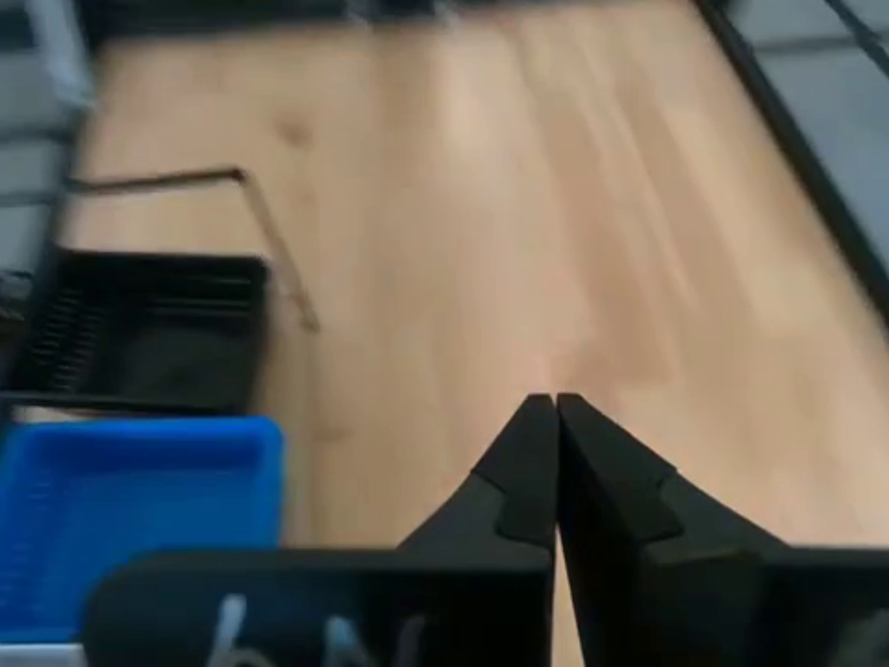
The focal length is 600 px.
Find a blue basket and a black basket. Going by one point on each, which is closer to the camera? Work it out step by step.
Blue basket: at (110, 490), depth ≈ 38.7 cm
Black basket: at (143, 341), depth ≈ 44.1 cm
Depths: 38.7 < 44.1
Answer: blue basket
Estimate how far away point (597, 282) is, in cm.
53.9
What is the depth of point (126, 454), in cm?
37.3
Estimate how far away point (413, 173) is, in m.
0.599
